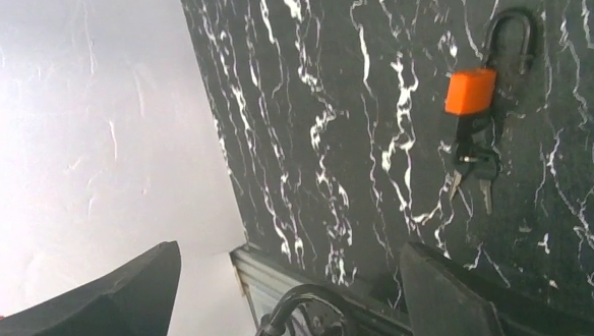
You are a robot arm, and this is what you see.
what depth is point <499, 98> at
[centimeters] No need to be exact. I'd estimate 33 cm.
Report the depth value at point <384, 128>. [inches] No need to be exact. Roughly 17 in.
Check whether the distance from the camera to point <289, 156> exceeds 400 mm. yes
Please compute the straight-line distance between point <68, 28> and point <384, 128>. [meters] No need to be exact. Looks like 0.48 m.
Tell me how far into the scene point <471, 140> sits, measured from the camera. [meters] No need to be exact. Point <471, 140> sits about 0.34 m away.
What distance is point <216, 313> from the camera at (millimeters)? Estimated at 826 mm.
